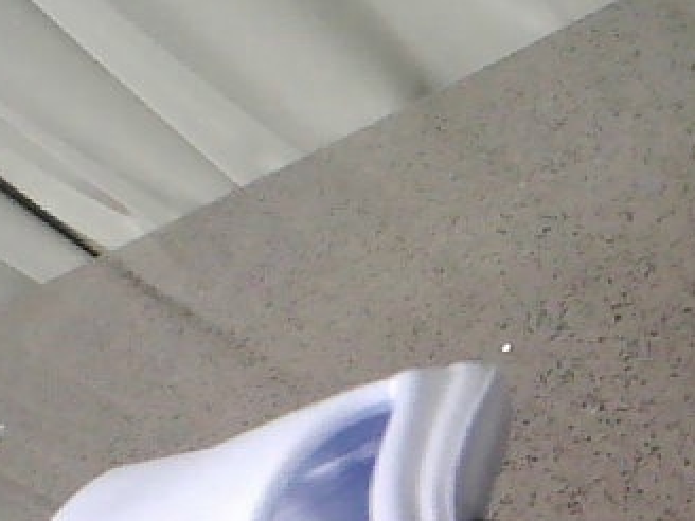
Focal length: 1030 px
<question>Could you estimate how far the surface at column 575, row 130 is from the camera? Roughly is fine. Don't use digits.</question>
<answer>five hundred eighteen millimetres</answer>
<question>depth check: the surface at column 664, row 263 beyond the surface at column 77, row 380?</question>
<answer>no</answer>
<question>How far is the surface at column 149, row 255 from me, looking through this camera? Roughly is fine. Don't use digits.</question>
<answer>eight hundred sixty-seven millimetres</answer>
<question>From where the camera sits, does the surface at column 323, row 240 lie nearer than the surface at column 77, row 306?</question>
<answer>yes</answer>
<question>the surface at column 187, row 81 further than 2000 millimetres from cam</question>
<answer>no</answer>
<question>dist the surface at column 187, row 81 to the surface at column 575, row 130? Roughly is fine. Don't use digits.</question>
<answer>three hundred six millimetres</answer>
